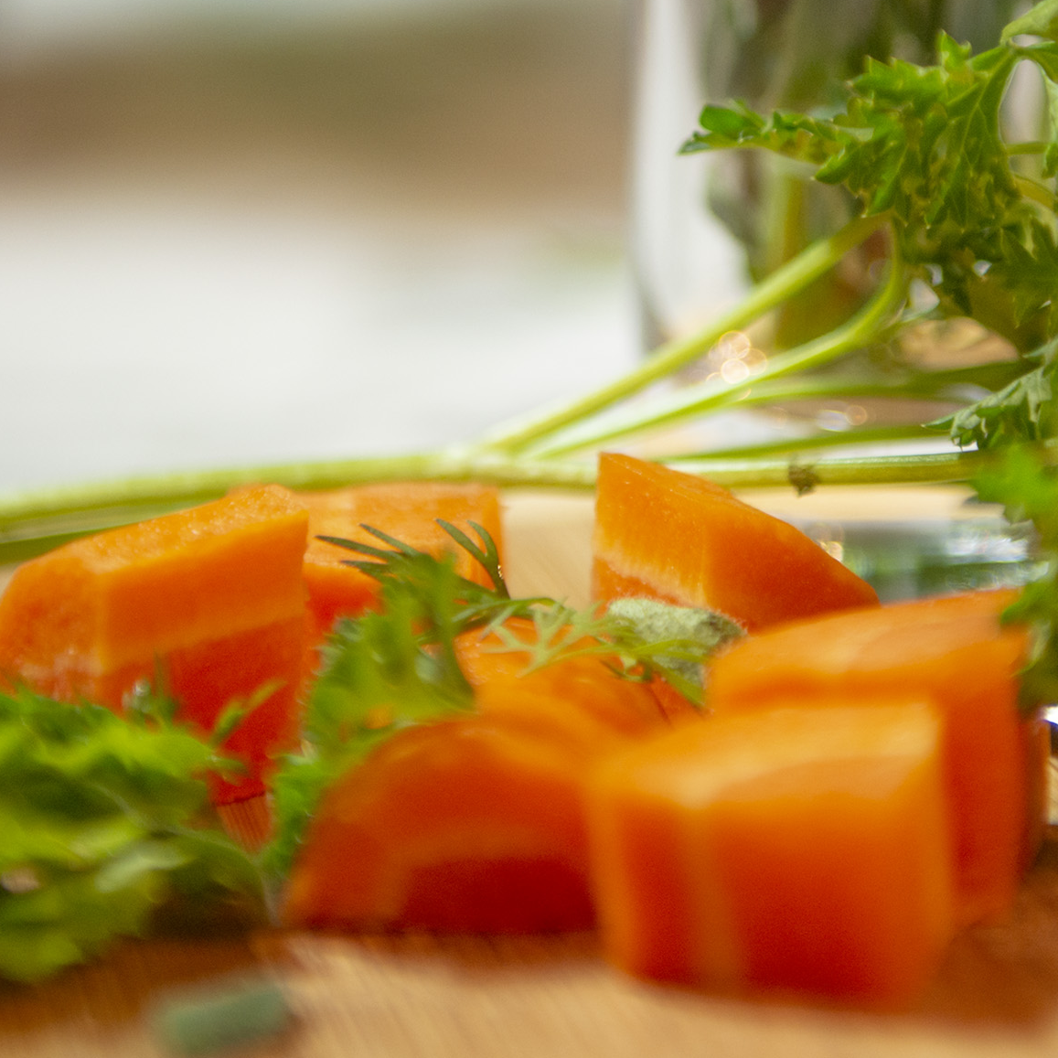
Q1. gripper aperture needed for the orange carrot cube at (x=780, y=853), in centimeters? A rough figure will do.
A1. about 2 cm

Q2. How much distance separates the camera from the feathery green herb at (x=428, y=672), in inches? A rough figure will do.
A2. about 8 in

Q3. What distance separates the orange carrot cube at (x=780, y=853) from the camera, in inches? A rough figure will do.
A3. about 7 in

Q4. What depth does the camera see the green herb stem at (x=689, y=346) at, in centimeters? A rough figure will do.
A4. about 25 cm

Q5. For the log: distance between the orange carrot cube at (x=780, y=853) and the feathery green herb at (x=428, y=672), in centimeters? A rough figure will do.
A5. about 3 cm

